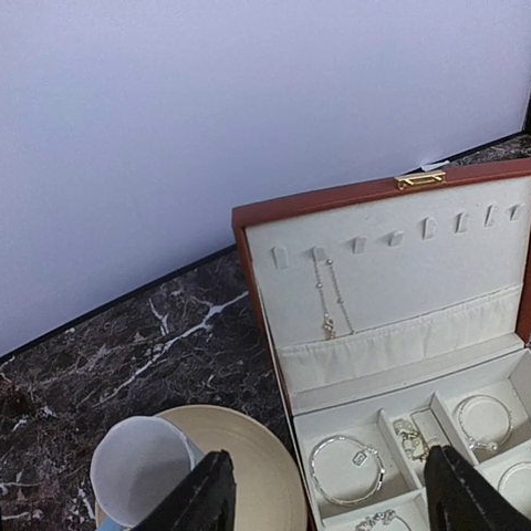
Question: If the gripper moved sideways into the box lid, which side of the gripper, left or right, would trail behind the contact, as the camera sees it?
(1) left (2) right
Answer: 1

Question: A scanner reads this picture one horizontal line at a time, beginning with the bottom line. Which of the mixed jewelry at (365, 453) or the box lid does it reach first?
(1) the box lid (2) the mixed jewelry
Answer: 2

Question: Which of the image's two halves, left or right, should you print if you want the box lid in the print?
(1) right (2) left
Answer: 1

